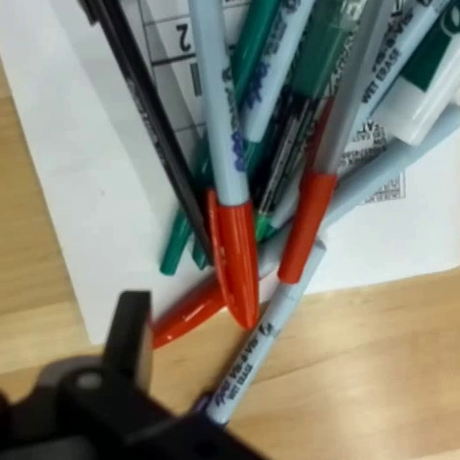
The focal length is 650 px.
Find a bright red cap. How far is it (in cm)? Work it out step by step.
Pixel: (320, 182)
Edge pixels: (285, 282), (321, 173)
Span in pixels = √((321 − 285)² + (282 − 173)²) = 115 px
Actual span ≈ 4.1 cm
Depth = focal length × actual span ÷ span in pixels = 650 × 4.1 ÷ 115 = 23.2 cm
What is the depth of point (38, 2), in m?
0.192
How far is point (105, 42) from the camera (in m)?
0.200
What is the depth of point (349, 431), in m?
0.313
